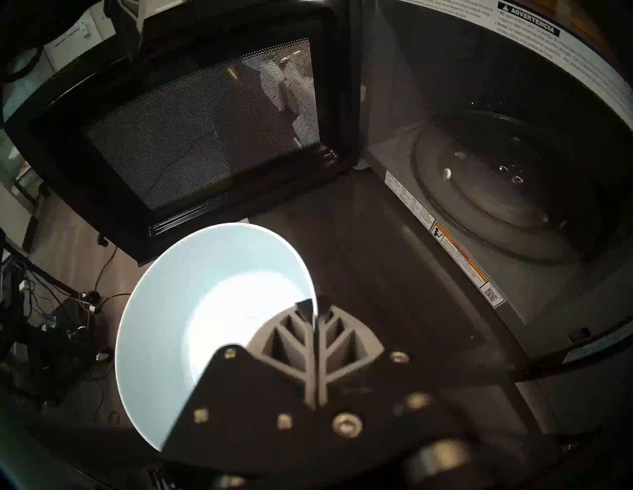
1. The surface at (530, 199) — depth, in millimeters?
Looks like 311 millimeters.
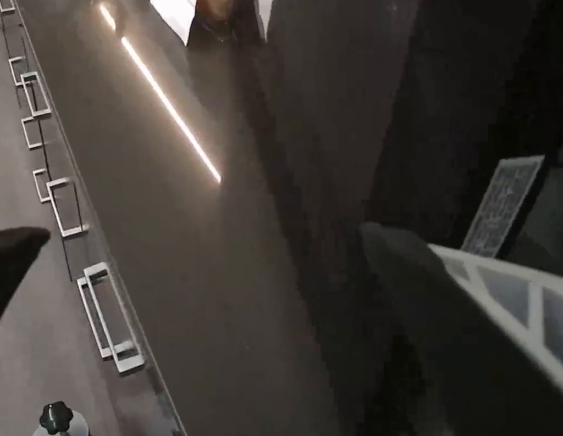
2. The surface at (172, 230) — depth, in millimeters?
Looks like 392 millimeters.
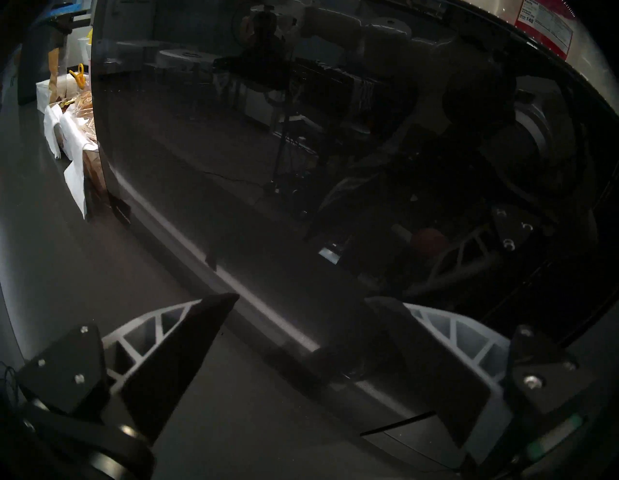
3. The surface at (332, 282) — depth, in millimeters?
Looks like 131 millimeters.
